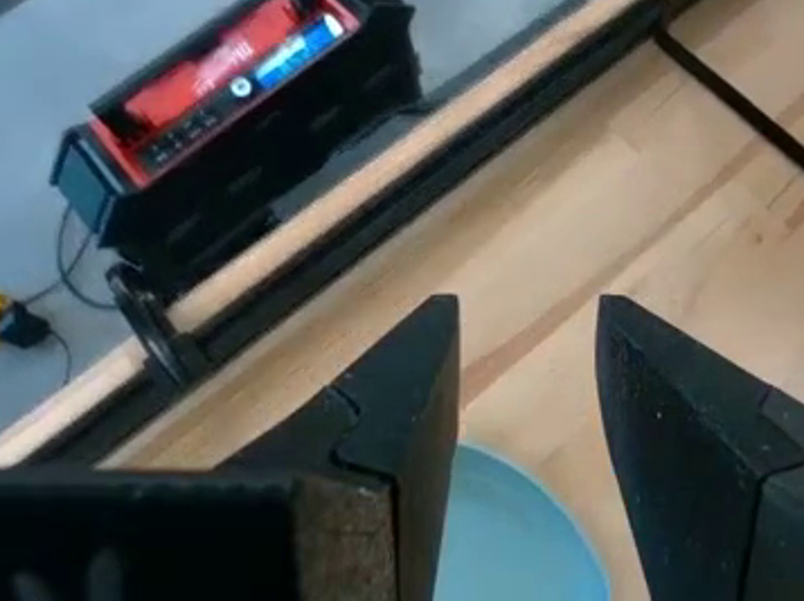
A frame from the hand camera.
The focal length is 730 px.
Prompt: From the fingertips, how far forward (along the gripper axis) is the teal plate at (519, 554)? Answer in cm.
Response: 16.5 centimetres

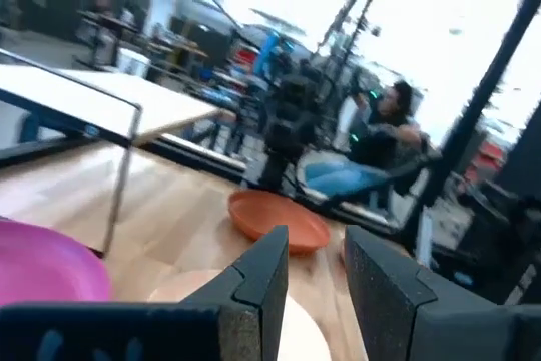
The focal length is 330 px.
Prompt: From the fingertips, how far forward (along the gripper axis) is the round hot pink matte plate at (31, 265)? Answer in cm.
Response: 17.1 centimetres

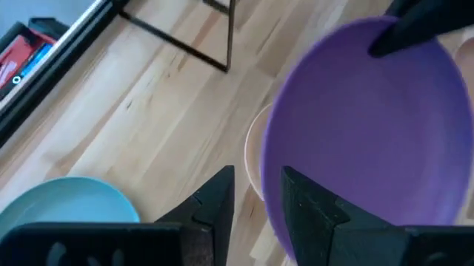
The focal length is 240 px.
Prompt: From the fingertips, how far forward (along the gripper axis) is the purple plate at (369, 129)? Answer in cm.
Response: 8.9 centimetres

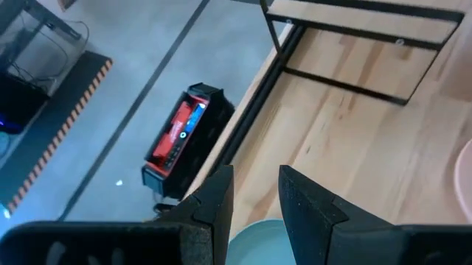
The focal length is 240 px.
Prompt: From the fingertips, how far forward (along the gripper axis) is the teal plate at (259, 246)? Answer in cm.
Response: 17.7 centimetres

